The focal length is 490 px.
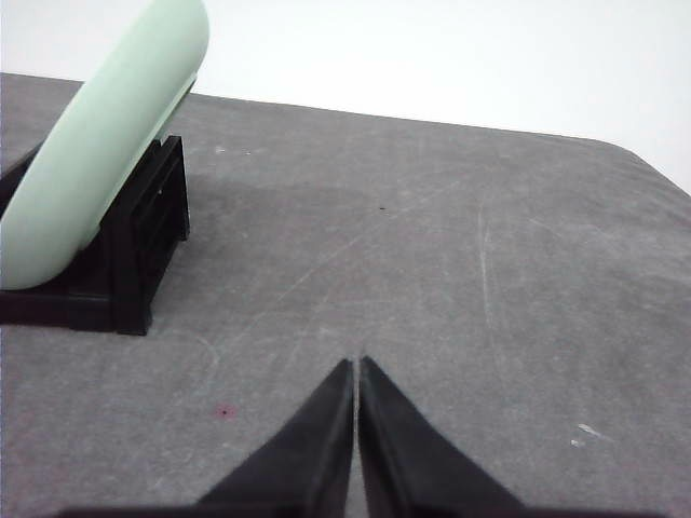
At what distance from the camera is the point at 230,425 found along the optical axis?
24.3cm

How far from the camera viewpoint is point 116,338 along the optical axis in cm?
28.1

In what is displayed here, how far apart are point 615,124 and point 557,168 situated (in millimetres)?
183

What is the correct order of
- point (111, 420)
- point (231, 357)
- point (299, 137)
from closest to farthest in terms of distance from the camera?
point (111, 420) < point (231, 357) < point (299, 137)

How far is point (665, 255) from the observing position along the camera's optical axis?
17.65 inches

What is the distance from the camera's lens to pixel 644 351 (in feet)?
1.082

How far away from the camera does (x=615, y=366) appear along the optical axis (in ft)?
1.029

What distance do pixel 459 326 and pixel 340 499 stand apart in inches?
9.72

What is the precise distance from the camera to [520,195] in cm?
52.1

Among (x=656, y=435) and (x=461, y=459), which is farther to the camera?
(x=656, y=435)

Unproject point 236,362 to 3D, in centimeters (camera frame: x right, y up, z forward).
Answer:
(-6.7, -5.9, 27.8)

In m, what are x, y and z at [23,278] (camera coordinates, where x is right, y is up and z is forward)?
(-0.157, -0.010, 0.233)

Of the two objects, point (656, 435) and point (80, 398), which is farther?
point (656, 435)

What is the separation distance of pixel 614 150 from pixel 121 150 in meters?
0.687

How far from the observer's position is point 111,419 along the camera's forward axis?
0.237 meters

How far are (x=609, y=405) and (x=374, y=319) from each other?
5.79 inches

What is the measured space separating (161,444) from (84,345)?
0.275ft

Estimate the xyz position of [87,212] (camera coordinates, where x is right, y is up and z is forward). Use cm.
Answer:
(-11.9, 2.0, 22.0)

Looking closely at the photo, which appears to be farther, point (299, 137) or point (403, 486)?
point (299, 137)

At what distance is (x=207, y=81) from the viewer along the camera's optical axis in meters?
0.662

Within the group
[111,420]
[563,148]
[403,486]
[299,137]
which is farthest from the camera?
[563,148]

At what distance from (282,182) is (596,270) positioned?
0.963 ft

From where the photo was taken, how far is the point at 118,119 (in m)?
0.204
